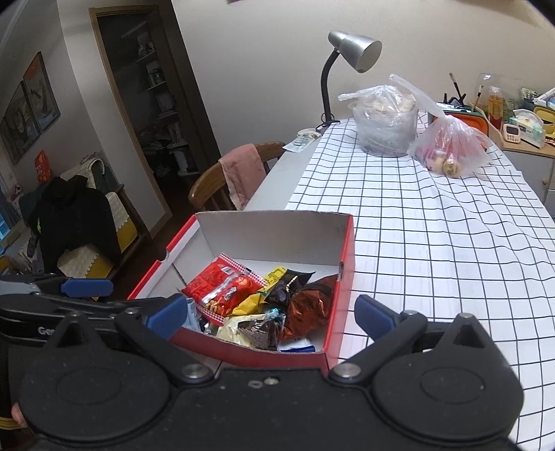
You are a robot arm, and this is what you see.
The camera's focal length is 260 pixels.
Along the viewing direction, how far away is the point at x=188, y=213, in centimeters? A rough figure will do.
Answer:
227 centimeters
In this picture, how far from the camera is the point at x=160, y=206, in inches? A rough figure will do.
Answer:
86 inches
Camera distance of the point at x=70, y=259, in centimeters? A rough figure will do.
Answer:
125 centimeters
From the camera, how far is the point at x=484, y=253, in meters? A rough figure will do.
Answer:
0.35 meters
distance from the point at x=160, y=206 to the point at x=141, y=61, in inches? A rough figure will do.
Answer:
78 inches
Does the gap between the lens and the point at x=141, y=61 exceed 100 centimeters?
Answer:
yep
